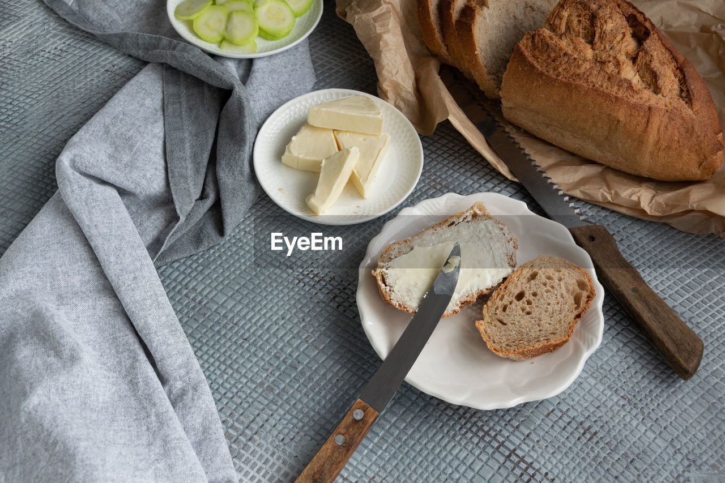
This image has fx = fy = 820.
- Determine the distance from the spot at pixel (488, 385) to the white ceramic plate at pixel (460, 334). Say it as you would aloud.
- Five centimetres
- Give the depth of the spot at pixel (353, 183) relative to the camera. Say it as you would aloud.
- Seventy-one centimetres
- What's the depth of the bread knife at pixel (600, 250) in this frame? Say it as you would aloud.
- Sixty-eight centimetres
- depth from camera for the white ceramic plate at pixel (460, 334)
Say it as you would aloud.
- Sixty-four centimetres
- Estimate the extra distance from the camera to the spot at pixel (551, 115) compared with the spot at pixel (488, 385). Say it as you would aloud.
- Twelve centimetres
